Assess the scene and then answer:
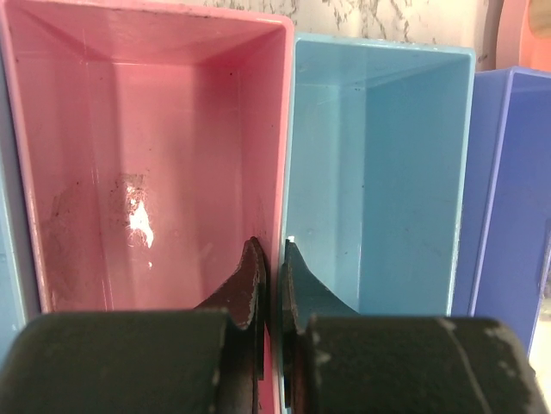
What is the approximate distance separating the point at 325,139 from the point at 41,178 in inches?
5.26

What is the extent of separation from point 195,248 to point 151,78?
83 millimetres

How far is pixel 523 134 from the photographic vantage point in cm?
17.9

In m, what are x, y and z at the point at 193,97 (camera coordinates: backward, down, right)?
(-0.158, -0.052, -0.041)

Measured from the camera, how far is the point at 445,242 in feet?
0.467

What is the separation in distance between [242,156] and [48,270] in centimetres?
9.3

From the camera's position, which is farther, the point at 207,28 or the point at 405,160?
the point at 405,160

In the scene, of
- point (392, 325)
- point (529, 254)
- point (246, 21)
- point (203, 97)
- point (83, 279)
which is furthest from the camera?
point (529, 254)

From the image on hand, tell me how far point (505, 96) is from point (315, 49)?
7.7 cm

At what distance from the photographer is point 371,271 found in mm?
198

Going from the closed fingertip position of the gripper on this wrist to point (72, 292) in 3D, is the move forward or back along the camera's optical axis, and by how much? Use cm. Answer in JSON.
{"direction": "back", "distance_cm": 2.3}

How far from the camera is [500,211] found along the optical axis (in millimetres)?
195

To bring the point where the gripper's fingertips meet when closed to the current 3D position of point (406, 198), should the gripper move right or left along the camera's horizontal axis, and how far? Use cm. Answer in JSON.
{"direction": "right", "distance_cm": 6.4}

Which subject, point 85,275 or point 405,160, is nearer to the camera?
point 85,275

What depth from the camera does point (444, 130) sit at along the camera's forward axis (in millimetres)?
141

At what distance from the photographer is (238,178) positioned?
17.2 centimetres

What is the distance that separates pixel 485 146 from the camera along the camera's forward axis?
0.133 m

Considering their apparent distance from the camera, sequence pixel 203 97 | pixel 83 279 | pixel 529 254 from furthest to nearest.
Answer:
1. pixel 529 254
2. pixel 203 97
3. pixel 83 279

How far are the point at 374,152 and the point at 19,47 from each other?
6.18 inches

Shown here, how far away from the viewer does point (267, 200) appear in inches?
4.84

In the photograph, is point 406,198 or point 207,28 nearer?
point 207,28

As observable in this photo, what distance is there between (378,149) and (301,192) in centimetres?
4.8

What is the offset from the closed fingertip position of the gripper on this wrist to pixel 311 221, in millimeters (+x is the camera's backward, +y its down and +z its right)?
(-48, -11, 20)

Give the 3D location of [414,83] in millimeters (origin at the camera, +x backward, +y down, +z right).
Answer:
(-154, -57, 61)

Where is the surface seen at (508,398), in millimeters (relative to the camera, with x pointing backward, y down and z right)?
(-30, 17, 20)

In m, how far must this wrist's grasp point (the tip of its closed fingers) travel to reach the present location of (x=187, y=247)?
0.051

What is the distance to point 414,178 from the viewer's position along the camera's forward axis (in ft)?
0.527
